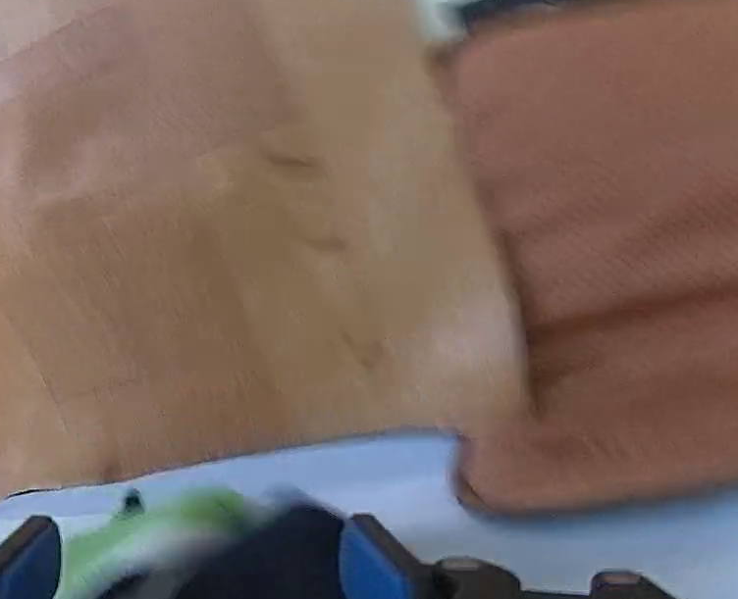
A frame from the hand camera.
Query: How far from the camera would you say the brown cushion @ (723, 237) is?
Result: Approximately 31.7 centimetres.
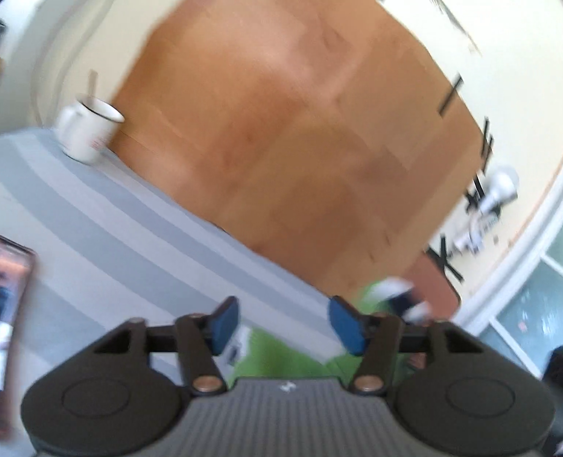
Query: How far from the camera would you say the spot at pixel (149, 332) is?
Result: Approximately 8.4 centimetres.
